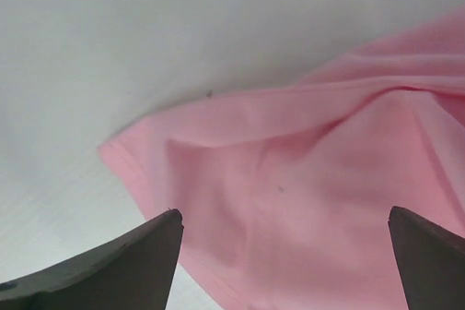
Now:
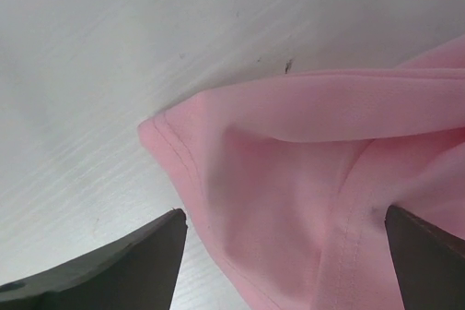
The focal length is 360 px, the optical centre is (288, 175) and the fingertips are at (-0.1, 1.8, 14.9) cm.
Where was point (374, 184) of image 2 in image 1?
[277, 170]
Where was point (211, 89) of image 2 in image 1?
[152, 114]
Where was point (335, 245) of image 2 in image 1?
[256, 222]
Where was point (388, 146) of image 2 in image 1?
[283, 141]
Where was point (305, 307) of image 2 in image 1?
[239, 275]
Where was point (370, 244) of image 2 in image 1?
[281, 216]
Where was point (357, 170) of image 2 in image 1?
[264, 162]
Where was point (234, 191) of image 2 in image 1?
[178, 188]
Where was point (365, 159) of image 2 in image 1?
[269, 153]
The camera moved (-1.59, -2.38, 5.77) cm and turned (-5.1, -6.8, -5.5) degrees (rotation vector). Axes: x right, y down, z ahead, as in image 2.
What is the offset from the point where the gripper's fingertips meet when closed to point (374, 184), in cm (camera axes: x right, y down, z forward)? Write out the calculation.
In image 1: (277, 170)
Lens distortion: small
With the camera's turn undone = (277, 170) rotated by (5.1, 6.8, 5.5) degrees = (322, 139)
Disparity in x = 322 − 374 = -52 px
Pixels from centre = 322 − 288 = 34 px
Depth = (focal length × move right − pixels from centre × move ahead) / disparity = (360 × (-1.59) − 34 × 5.77) / (-52) = (-572.4 − 196.18) / (-52) = -768.58 / (-52) = 14.8 cm
Right of the camera = (x − centre x) × depth / focal length = (374 − 288) × 14.8 / 360 = 3.5 cm
Down from the camera = (y − centre y) × depth / focal length = (184 − 175) × 14.8 / 360 = 0.4 cm
From the fingertips = (right, down, depth) − fingertips = (3.5, 0.4, 14.8) − (-0.1, 1.8, 14.9) = (3.6, -1.4, -0.1) cm
Between the fingers? maybe
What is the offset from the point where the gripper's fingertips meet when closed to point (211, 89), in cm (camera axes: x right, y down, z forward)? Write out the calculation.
In image 1: (152, 114)
Lens distortion: small, but there's too little parallax to triangulate reliably
Estimated depth ≈ 15.4 cm
Right of the camera = (x − centre x) × depth / focal length = (211 − 288) × 15.4 / 360 = -3.3 cm
Down from the camera = (y − centre y) × depth / focal length = (89 − 175) × 15.4 / 360 = -3.7 cm
From the fingertips = (right, down, depth) − fingertips = (-3.3, -3.7, 15.4) − (-0.1, 1.8, 14.9) = (-3.2, -5.5, 0.5) cm
Between the fingers? no
